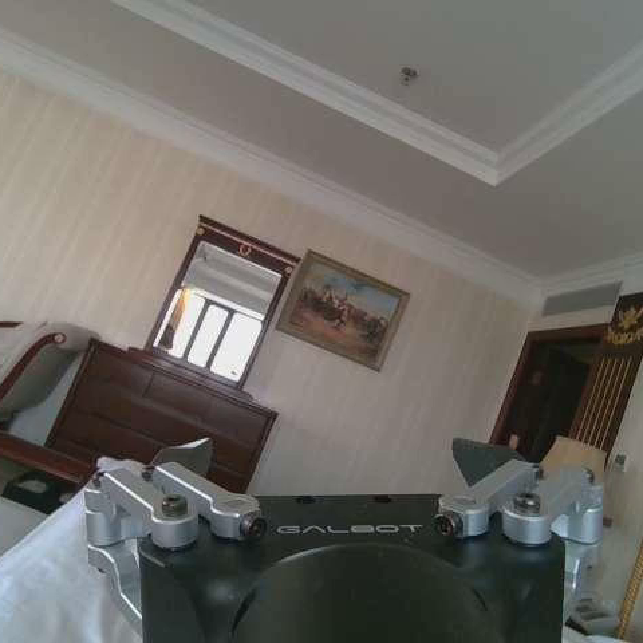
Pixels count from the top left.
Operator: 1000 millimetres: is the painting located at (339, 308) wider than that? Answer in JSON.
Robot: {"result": false}
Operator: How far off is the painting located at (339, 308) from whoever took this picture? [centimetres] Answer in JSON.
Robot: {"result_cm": 375.9}
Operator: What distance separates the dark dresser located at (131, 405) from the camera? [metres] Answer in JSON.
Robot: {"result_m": 3.045}
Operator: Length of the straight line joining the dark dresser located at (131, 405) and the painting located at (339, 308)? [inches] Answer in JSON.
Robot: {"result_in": 60.9}
